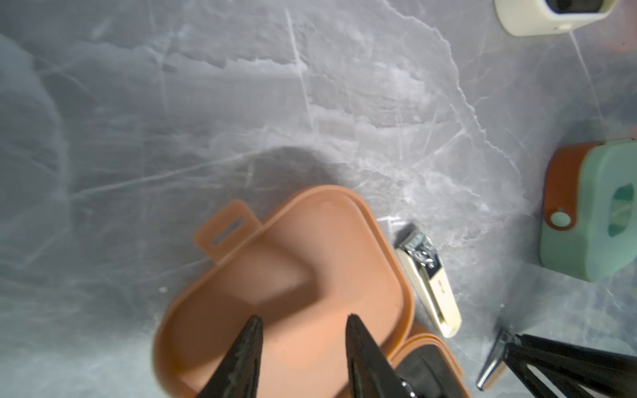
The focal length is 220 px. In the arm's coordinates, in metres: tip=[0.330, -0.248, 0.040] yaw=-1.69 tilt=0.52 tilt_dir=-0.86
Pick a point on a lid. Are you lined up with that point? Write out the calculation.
Lid: pixel (310, 262)
Where the gripper would land: (293, 301)
Offset right in the picture: about 0.009 m
Offset up in the picture: about 0.018 m
Picture right, in the arm's axes = (cos(yaw), sin(yaw)) = (cos(-1.69), sin(-1.69)) = (-0.119, -0.993)
Picture up, in the arm's axes = (-sin(yaw), cos(yaw)) = (0.993, -0.119)
Move = offset right * picture right + offset up * picture up = 0.009 * (-0.119, -0.993) + 0.018 * (0.993, -0.119) = (0.017, -0.011) m
Goal = tip + move = (0.330, -0.248) + (0.017, -0.011) = (0.347, -0.259) m
Distance to move = sqrt(0.017^2 + (-0.011)^2) = 0.02025 m
Lined up (within 0.02 m)? 0.02025 >= 0.02, so no
